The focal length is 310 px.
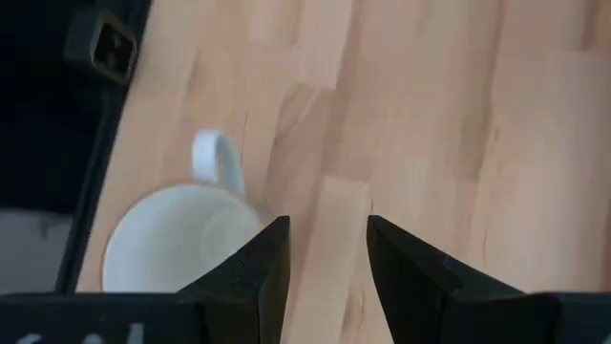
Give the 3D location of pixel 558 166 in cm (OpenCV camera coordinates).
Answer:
(22.1, -0.7, 26.7)

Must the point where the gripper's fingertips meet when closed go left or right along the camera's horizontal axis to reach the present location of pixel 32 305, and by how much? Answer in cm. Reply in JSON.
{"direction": "left", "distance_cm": 4.2}

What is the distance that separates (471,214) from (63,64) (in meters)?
0.404

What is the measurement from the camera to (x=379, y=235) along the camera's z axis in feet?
0.303

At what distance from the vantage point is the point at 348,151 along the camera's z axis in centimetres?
27.8

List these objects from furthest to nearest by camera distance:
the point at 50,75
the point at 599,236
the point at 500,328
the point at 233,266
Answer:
1. the point at 50,75
2. the point at 599,236
3. the point at 233,266
4. the point at 500,328

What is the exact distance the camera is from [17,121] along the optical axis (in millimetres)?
299

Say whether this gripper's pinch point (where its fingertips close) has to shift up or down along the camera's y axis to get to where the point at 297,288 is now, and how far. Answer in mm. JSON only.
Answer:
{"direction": "down", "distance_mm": 79}

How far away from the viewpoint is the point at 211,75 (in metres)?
0.292

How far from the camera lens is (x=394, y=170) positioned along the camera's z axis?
274 millimetres

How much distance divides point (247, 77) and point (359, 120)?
11.1cm

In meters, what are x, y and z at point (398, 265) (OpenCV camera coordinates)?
(0.025, 0.023, 0.080)

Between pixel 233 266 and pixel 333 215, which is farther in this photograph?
pixel 333 215

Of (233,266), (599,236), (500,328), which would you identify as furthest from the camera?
(599,236)

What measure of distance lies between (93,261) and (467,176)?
34.1 centimetres

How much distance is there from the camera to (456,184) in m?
0.270

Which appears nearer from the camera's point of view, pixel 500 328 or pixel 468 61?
pixel 500 328

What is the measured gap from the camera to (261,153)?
281mm

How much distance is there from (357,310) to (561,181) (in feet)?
0.681

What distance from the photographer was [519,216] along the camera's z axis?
0.264 metres

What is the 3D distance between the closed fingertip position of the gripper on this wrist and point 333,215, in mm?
165

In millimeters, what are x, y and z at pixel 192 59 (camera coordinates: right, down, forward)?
(-105, -109, 295)

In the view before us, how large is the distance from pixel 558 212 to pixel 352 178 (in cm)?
17.7

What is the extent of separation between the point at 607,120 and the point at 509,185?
4.06 inches

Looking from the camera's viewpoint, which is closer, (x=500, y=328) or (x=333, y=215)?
(x=500, y=328)

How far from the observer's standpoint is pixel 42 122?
0.296 meters

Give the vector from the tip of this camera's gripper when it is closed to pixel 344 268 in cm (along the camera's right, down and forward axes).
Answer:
(2.5, 6.2, 15.8)
